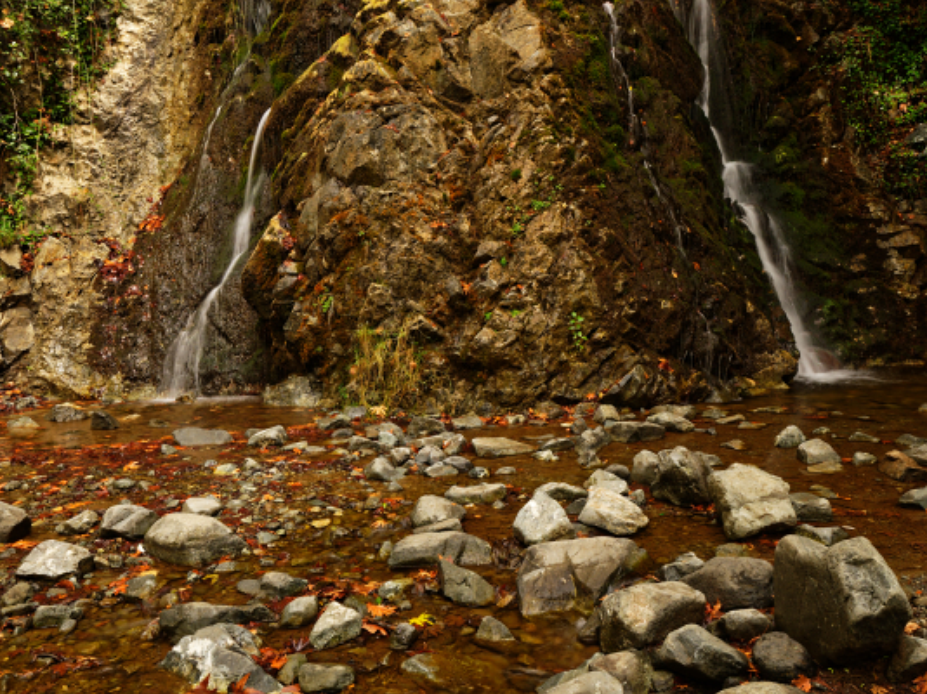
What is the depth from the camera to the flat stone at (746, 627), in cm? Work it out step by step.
Edge pixels: (718, 624), (773, 624)
Actual span parallel to the image plane ≈ 24.9 cm
Apparent span = 773 − 718 = 55 px
Focal length ≈ 680 px
Depth = focal length × actual span ÷ apparent span = 680 × 24.9 ÷ 55 = 307.9 cm
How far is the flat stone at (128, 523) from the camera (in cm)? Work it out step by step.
Edge pixels: (102, 515), (155, 522)
Actual span parallel to the image plane ≈ 35.5 cm
Apparent span = √((155 − 102)² + (522 − 515)²) = 53 px
Depth = focal length × actual span ÷ apparent span = 680 × 35.5 ÷ 53 = 455.5 cm
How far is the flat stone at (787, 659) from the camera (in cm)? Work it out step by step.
Edge pixels: (751, 658), (812, 658)
Actual span parallel to the image plane ≈ 25.2 cm
Apparent span = 812 − 751 = 61 px
Depth = focal length × actual span ÷ apparent span = 680 × 25.2 ÷ 61 = 280.9 cm
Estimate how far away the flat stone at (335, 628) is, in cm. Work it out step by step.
Edge pixels: (311, 627), (361, 627)
Actual span parallel to the image plane ≈ 24.9 cm
Apparent span = 361 − 311 = 50 px
Depth = focal length × actual span ÷ apparent span = 680 × 24.9 ÷ 50 = 338.6 cm
